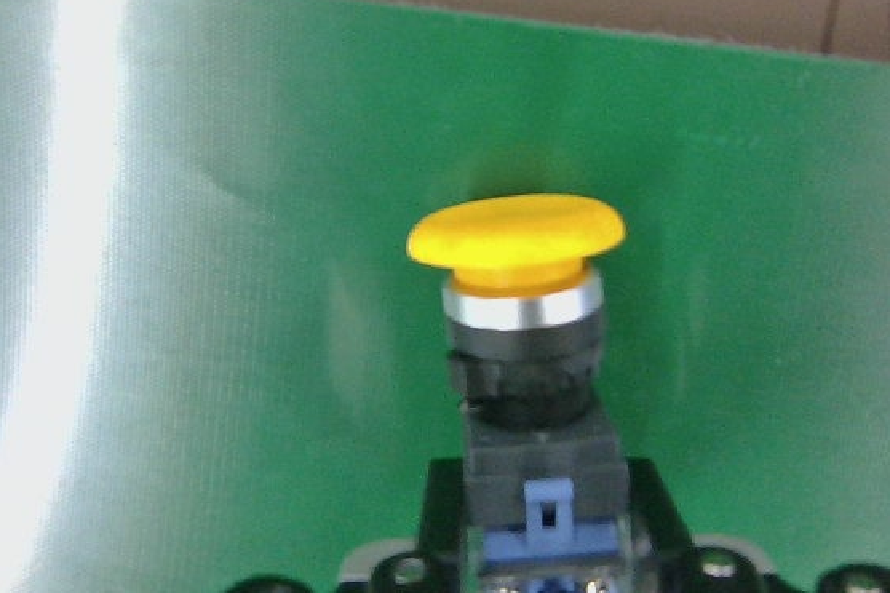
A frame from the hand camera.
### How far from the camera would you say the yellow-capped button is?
roughly 13.5 centimeters

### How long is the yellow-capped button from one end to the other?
roughly 4.0 centimeters

